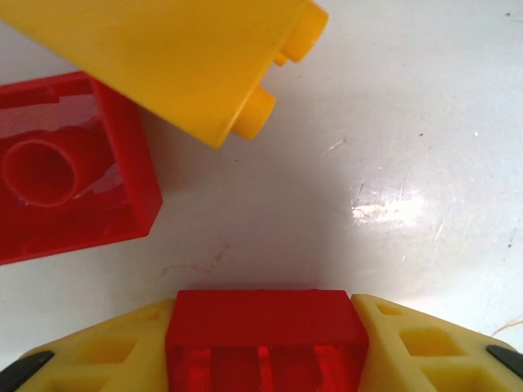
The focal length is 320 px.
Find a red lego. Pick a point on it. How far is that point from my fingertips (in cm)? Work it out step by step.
Where the fingertips would meet: pixel (267, 315), depth ~ 9.4 cm
Red lego: pixel (78, 185), depth ~ 6.3 cm
Ahead = object depth - fingertip depth = 6.3 - 9.4 = -3.1 cm
Right of the fingertips ~ -3.7 cm
Down from the fingertips ~ -3.7 cm
Distance = sqrt(ahead**2 + right**2 + down**2) = sqrt((-3.1)**2 + (-3.7)**2 + (-3.7)**2) = 6.1 cm
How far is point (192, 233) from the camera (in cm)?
9.1
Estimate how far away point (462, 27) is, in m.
0.080
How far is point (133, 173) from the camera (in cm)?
6.5
